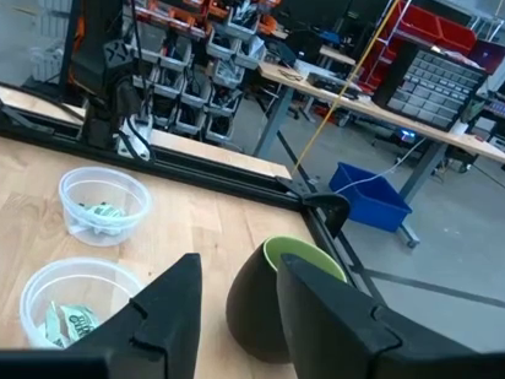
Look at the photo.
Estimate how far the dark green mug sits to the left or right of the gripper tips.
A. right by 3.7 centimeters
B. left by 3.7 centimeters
A.
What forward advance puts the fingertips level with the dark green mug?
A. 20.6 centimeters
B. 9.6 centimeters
A.
